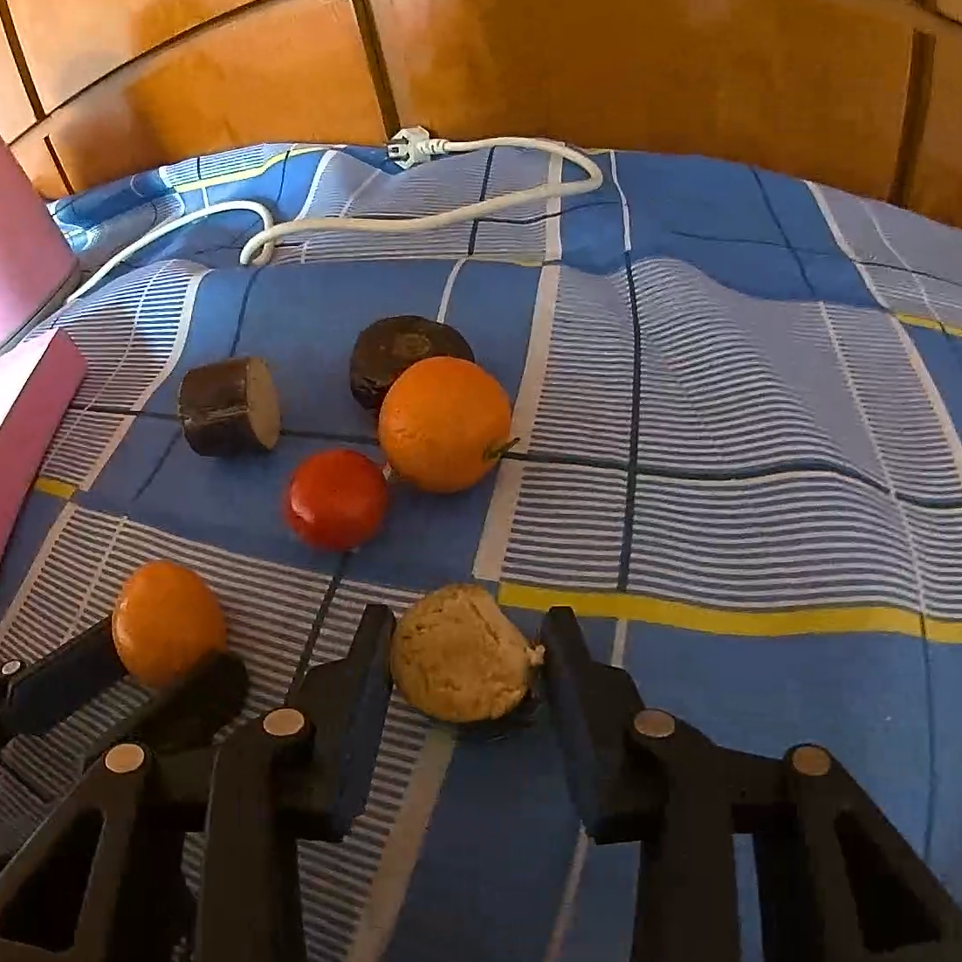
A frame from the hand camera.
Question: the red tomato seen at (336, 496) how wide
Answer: 2.8cm wide.

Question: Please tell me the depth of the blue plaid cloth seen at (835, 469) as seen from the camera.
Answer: I'd estimate 14.1cm.

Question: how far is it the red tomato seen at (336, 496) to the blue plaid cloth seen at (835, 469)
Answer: Somewhere around 15.1cm.

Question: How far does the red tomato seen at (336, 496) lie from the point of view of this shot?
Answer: Maybe 14.1cm.

